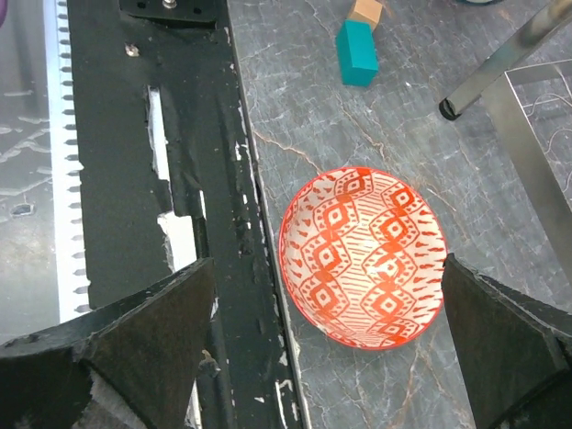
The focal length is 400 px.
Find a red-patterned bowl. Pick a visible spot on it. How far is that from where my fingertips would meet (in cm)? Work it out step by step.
Where the fingertips would meet: pixel (328, 266), depth ≈ 15.0 cm
Red-patterned bowl: pixel (362, 241), depth ≈ 30.0 cm
Ahead = object depth - fingertip depth = 30.0 - 15.0 = 15.0 cm
Right of the fingertips ≈ 2.4 cm
Down from the fingertips ≈ -0.2 cm
Total distance = sqrt(ahead^2 + right^2 + down^2) = sqrt(15.0^2 + 2.4^2 + (-0.2)^2) = 15.2 cm
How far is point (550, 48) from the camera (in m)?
0.489
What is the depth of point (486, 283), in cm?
11.2
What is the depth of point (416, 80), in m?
0.388
